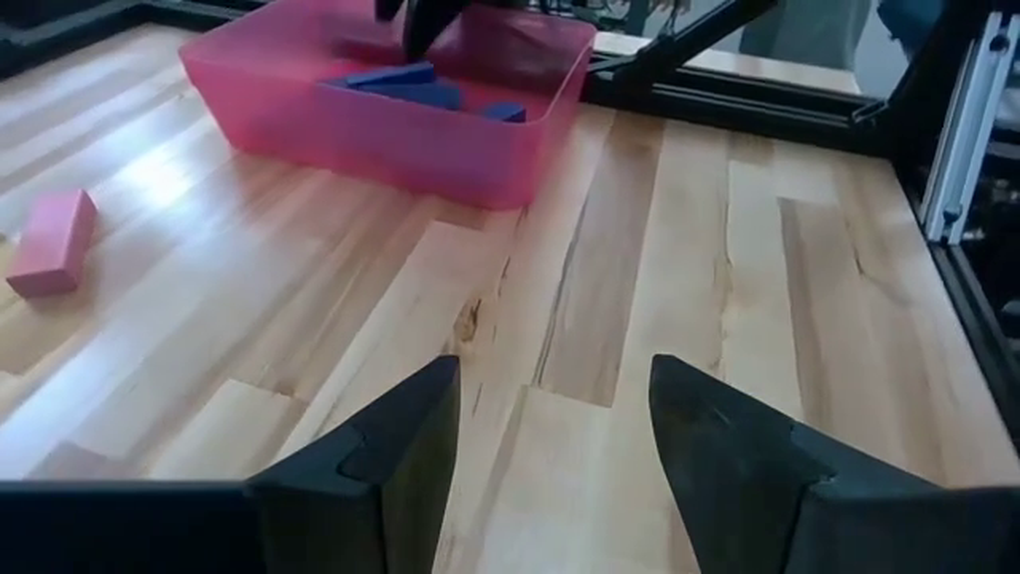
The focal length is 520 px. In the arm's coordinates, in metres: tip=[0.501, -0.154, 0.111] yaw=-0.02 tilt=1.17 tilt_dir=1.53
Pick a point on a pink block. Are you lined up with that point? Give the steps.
Pink block: pixel (48, 263)
Where the gripper would land if lowered vertically: below the picture
Error right in the picture ≈ -0.250 m
Error up in the picture ≈ 0.137 m
Picture right, in the arm's axes = (cos(yaw), sin(yaw)) = (cos(-0.02), sin(-0.02)) = (1.000, -0.020)
Picture up, in the arm's axes = (-sin(yaw), cos(yaw)) = (0.020, 1.000)
Move = error right · picture right + error up · picture up = -0.250 · (1.000, -0.020) + 0.137 · (0.020, 1.000) = (-0.247, 0.142) m
New position = tip + move = (0.501, -0.154) + (-0.247, 0.142) = (0.254, -0.012) m
Length of the move = √((-0.247)² + 0.142²) = 0.285 m
Lined up (within 0.02 m)? 0.285 ≥ 0.02, so no
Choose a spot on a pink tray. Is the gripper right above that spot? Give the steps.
Pink tray: pixel (512, 55)
Where the gripper would land if lowered vertically: below the picture
Error right in the picture ≈ -0.010 m
Error up in the picture ≈ 0.399 m
Picture right, in the arm's axes = (cos(yaw), sin(yaw)) = (cos(-0.02), sin(-0.02)) = (1.000, -0.020)
Picture up, in the arm's axes = (-sin(yaw), cos(yaw)) = (0.020, 1.000)
Move = error right · picture right + error up · picture up = -0.010 · (1.000, -0.020) + 0.399 · (0.020, 1.000) = (-0.002, 0.399) m
New position = tip + move = (0.501, -0.154) + (-0.002, 0.399) = (0.499, 0.245) m
Length of the move = √((-0.002)² + 0.399²) = 0.399 m
Lined up (within 0.02 m)? 0.399 ≥ 0.02, so no
